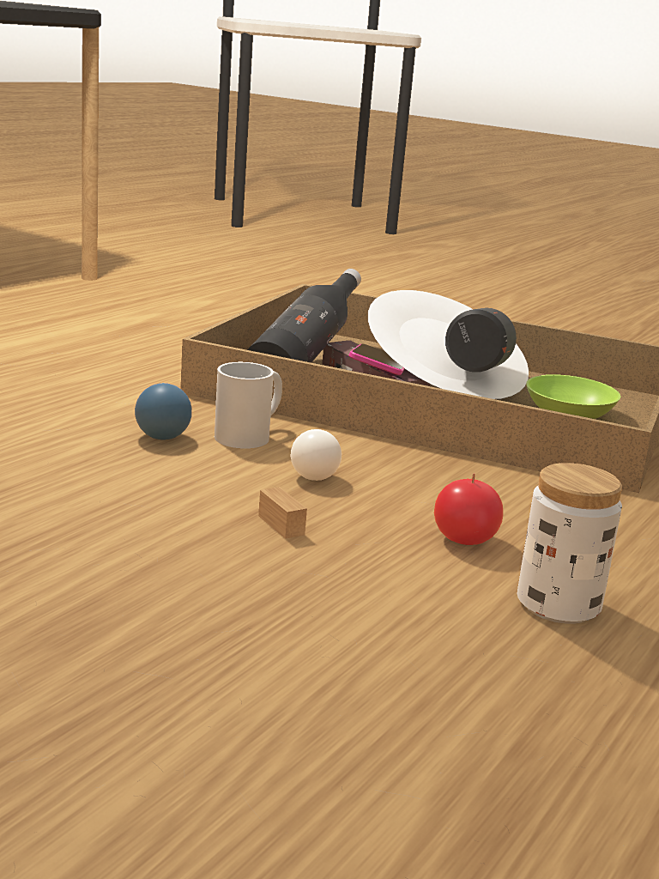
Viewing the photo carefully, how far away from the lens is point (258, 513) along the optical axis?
3.684 ft

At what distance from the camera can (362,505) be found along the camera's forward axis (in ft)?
3.841

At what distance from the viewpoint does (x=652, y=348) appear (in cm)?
159.9

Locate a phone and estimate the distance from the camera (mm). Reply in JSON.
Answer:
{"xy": [376, 359], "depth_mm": 1439}

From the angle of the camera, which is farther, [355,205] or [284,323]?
[355,205]

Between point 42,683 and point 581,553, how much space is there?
0.454m

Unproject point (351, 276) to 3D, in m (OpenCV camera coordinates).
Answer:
(0.033, -0.247, 1.669)

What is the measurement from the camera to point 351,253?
242.3 centimetres

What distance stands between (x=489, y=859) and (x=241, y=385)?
69.4 centimetres

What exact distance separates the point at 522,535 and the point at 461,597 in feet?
0.531

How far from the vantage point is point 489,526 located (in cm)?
107.3

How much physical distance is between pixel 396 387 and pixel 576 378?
33.3 cm

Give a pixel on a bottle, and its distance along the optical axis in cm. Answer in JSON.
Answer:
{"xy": [310, 321], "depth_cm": 150.6}

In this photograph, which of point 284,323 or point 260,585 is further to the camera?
point 284,323

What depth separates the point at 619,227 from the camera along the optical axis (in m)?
3.087

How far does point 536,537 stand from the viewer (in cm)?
95.7

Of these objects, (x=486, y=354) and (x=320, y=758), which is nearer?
(x=320, y=758)

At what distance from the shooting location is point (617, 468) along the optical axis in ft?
4.157

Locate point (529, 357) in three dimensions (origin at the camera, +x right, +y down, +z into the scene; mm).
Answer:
(305, -125, 1672)
